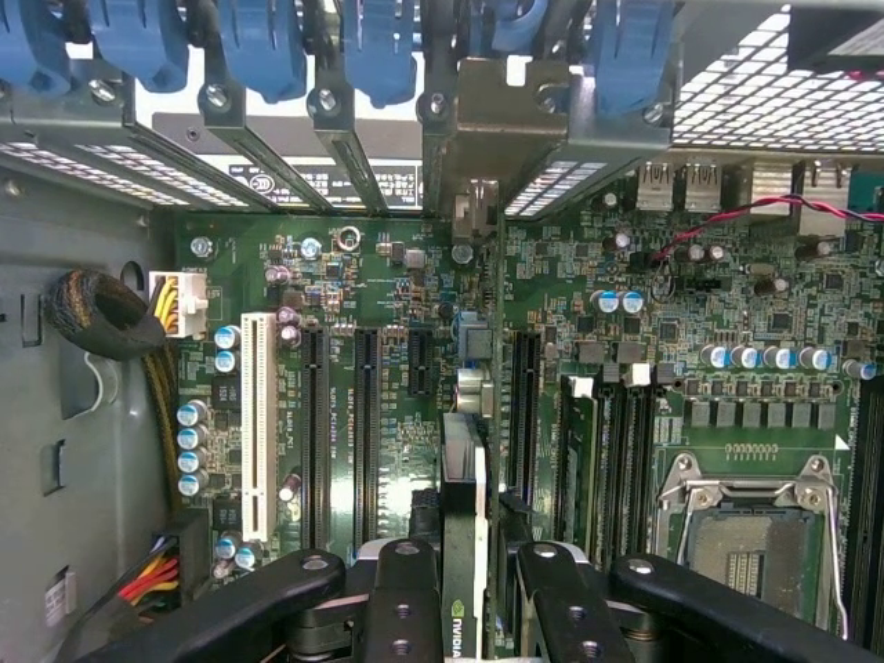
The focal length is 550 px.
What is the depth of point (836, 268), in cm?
21.6
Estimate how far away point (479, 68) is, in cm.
9.8
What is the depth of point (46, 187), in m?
0.146
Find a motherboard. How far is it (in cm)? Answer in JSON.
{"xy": [667, 406], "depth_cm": 21.8}
